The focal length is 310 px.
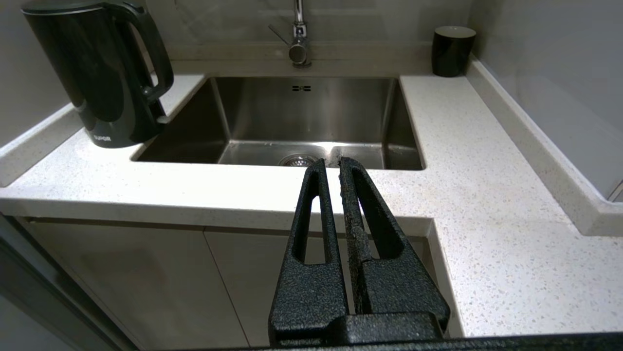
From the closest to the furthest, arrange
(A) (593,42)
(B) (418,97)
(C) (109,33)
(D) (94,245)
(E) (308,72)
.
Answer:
(A) (593,42)
(C) (109,33)
(D) (94,245)
(B) (418,97)
(E) (308,72)

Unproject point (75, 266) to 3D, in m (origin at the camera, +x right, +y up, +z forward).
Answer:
(-0.466, -0.175, 0.613)

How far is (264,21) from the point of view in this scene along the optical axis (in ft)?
2.742

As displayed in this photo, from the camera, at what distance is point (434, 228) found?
412 mm

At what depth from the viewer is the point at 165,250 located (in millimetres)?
550

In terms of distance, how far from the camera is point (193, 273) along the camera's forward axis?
59.0cm

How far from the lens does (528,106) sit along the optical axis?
0.525m

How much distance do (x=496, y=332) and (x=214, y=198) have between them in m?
0.380

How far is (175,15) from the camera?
841 millimetres

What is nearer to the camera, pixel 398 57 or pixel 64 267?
pixel 64 267

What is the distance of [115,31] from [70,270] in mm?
470

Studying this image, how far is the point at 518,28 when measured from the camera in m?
0.563

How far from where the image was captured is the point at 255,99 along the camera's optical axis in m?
0.878

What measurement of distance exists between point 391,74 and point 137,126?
593mm

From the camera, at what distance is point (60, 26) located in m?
0.444

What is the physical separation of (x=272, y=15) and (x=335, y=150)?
399 millimetres

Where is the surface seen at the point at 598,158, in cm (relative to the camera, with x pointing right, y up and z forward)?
(35.5, 2.5, 38.3)

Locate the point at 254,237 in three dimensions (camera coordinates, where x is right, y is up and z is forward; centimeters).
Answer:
(-9.2, -9.5, 50.4)

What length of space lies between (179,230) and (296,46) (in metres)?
0.510

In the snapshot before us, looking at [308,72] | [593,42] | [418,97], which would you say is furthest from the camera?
[308,72]

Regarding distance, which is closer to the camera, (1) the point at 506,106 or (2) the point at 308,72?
(1) the point at 506,106

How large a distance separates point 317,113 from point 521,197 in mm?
568
